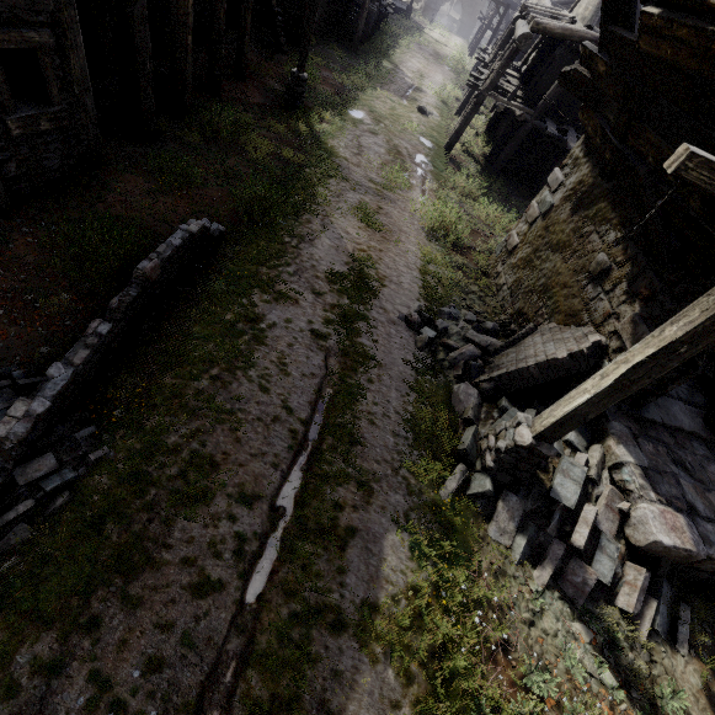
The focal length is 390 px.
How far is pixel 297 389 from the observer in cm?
600

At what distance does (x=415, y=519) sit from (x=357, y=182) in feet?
33.9

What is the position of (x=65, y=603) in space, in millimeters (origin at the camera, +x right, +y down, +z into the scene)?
(-2575, 2161, 3434)

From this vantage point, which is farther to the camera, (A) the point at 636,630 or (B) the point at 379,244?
(B) the point at 379,244

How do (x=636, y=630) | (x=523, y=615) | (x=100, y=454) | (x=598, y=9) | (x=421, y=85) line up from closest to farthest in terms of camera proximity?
(x=100, y=454) → (x=523, y=615) → (x=636, y=630) → (x=598, y=9) → (x=421, y=85)

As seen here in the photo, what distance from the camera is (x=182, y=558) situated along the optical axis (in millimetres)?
3982

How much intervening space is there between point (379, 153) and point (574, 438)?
12.5m

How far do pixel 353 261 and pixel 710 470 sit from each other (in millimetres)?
7614

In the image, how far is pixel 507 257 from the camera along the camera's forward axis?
35.6 feet

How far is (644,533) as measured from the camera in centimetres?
573

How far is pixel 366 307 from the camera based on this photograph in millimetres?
8042

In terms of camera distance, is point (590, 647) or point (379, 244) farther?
point (379, 244)

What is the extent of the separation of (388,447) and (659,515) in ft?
12.8

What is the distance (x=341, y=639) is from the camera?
4.06 meters

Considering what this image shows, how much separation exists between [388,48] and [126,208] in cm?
2621

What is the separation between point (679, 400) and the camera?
7996 millimetres

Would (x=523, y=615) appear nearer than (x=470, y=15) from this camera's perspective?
Yes

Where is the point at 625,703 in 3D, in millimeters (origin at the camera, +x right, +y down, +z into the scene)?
(3145, 4054, 4860)

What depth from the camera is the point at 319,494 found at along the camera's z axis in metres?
4.96

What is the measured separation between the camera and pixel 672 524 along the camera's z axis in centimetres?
578

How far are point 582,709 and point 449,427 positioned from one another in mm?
3551

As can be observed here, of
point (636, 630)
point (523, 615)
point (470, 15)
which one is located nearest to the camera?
point (523, 615)

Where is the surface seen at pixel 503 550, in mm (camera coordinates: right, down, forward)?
(1994, 2629, 5539)
